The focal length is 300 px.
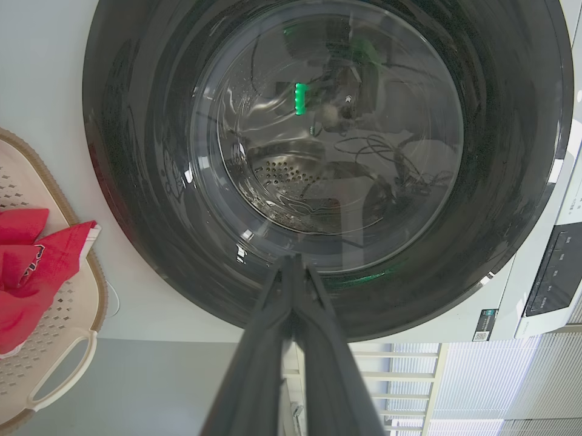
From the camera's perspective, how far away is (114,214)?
33.3cm

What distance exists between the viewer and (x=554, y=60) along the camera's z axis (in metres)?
0.22

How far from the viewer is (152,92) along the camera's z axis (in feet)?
0.86

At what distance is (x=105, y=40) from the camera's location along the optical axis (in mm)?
243

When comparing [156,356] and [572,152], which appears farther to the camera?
[156,356]

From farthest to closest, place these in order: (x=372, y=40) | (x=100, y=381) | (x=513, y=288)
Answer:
(x=100, y=381) > (x=513, y=288) > (x=372, y=40)

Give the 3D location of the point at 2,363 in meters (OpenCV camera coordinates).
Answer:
(-0.311, 0.157, 0.315)

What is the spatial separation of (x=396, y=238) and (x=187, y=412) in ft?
2.78

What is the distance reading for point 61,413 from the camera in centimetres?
45.1

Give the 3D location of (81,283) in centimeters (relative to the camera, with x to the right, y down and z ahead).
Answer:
(-26.3, 8.3, 37.6)

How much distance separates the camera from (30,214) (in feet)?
1.00

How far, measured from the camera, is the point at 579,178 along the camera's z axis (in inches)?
11.31

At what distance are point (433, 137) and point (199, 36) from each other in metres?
0.24

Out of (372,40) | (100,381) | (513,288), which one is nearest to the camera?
(372,40)

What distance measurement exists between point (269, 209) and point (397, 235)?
0.15 m

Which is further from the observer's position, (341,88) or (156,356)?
(156,356)

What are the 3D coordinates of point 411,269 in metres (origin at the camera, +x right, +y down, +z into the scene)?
(0.136, 0.059, 0.331)

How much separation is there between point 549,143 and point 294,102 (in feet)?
0.77

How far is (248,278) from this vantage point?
1.169ft

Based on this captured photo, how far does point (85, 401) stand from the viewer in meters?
0.50

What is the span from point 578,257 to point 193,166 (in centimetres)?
45.6

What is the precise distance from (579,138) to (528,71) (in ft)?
0.35

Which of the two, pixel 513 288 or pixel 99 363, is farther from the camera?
pixel 99 363
